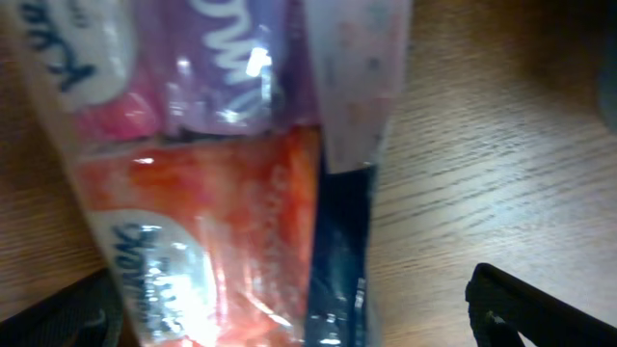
The estimated depth of the spot at pixel (28, 117) from the camera is 11 cm.
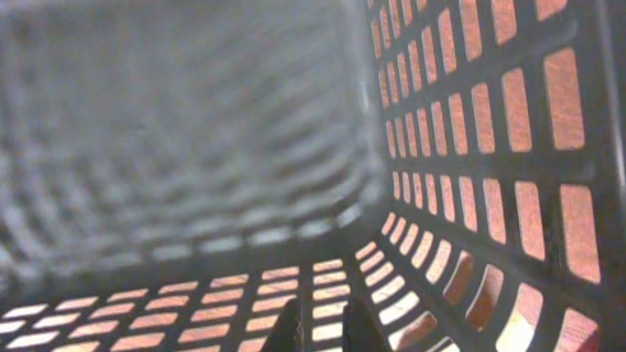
The estimated depth of the spot at pixel (539, 132) from the camera is 12 cm.
